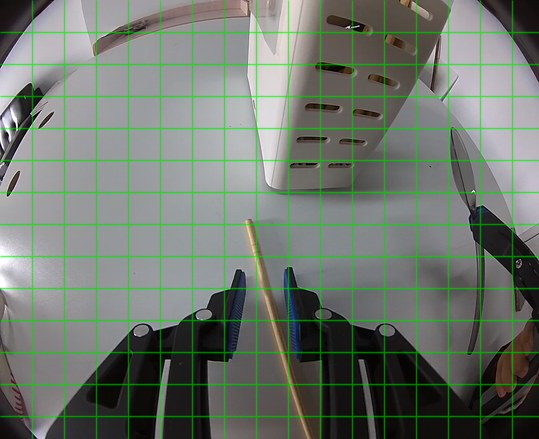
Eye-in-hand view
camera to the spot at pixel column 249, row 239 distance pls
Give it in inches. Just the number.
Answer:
6.1
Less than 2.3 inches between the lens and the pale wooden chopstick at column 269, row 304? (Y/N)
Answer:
N
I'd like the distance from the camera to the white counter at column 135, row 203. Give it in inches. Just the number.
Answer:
6.3
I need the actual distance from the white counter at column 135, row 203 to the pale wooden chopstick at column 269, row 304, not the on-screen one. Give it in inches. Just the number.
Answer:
5.7
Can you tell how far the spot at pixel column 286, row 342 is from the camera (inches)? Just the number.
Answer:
4.9
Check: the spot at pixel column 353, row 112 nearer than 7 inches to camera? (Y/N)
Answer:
Y
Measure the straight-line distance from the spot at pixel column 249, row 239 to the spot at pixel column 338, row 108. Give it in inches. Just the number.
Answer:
4.2
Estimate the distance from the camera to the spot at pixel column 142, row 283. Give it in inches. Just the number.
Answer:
5.4
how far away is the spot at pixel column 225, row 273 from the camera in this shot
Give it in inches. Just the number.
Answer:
5.7
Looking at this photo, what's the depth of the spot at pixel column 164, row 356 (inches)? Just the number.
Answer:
2.6
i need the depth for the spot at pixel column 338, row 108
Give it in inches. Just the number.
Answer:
3.7
